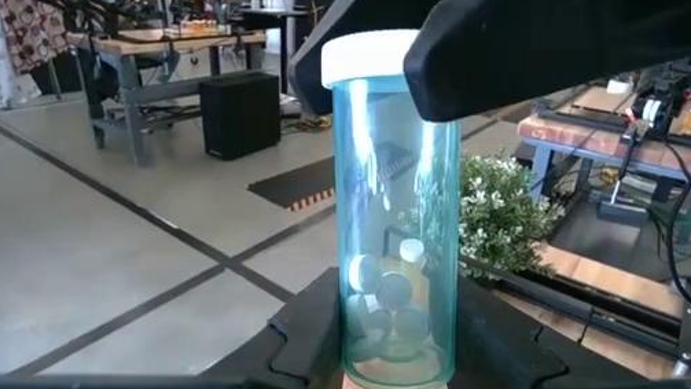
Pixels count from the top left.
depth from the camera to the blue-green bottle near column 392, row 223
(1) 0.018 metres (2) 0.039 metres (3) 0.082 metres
(3)
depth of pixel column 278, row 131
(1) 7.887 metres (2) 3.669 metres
(2)
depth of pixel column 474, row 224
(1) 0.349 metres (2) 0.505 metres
(2)
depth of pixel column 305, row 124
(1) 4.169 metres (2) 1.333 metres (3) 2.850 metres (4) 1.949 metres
(1)
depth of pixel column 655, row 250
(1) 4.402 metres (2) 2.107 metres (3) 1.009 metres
(2)
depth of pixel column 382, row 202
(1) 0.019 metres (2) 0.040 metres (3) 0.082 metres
(3)
